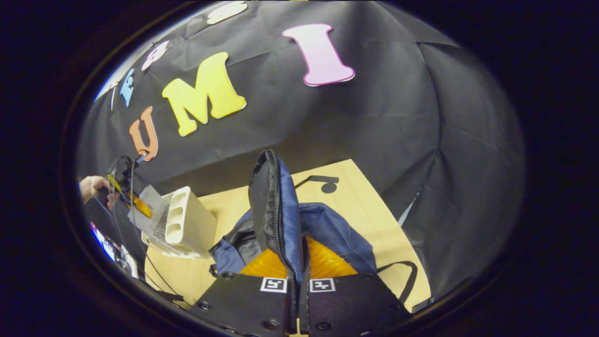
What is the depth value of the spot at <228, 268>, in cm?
Somewhere near 32.2 centimeters.

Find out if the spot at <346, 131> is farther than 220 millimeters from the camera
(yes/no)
Yes

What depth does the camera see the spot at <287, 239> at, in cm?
Estimated at 9.9 centimeters.

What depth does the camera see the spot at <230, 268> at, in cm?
I'd estimate 32.2 centimeters.

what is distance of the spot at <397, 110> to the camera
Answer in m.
Close to 0.449 meters.

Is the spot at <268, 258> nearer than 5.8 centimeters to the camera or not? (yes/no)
No

